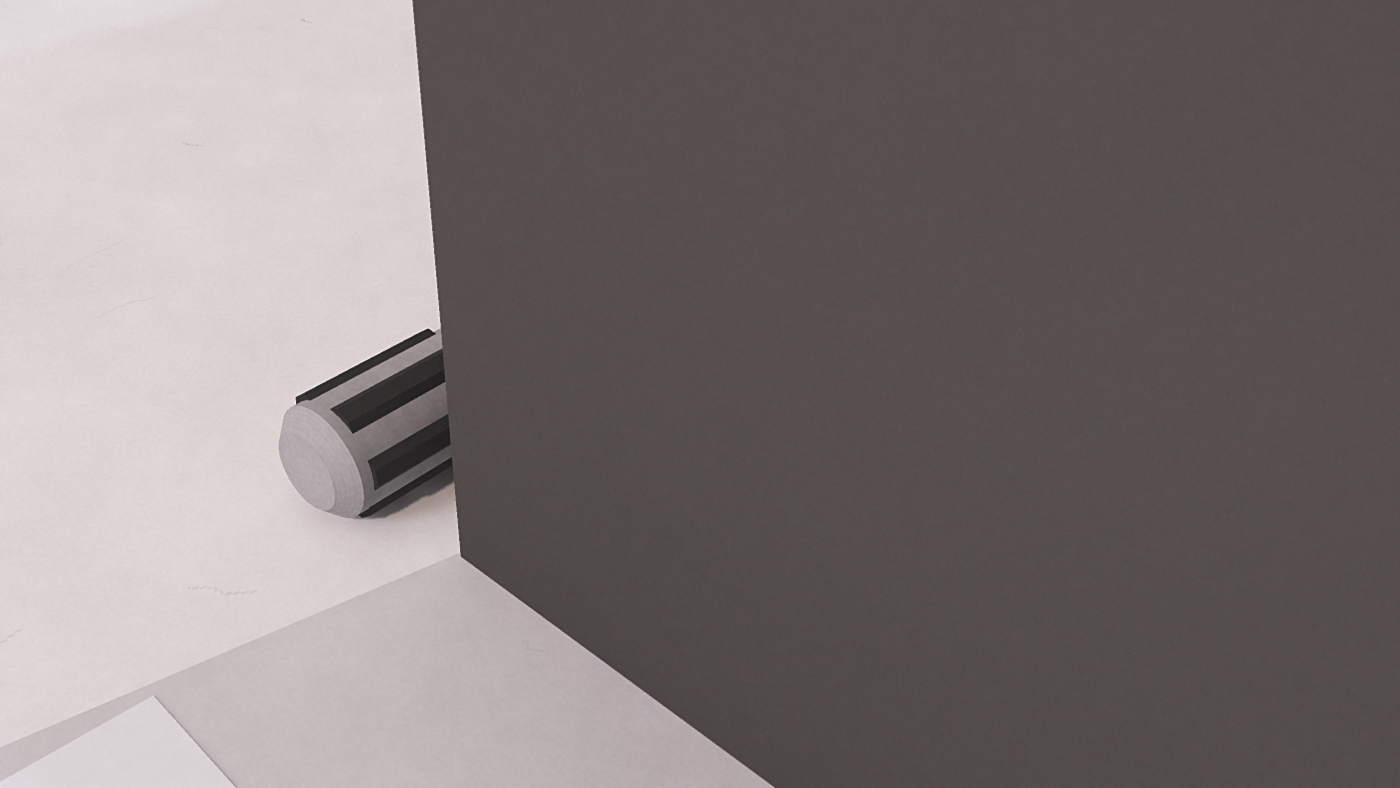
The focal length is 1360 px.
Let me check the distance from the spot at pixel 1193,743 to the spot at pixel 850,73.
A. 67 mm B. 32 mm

A. 67 mm

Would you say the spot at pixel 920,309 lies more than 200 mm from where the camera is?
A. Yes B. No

B. No

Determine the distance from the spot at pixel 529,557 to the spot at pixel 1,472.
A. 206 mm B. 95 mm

B. 95 mm

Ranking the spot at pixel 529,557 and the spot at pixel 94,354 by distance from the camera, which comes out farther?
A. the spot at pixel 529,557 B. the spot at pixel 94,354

B. the spot at pixel 94,354

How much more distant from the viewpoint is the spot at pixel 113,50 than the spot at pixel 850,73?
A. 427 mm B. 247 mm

B. 247 mm

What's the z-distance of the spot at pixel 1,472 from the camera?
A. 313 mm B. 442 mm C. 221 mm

C. 221 mm

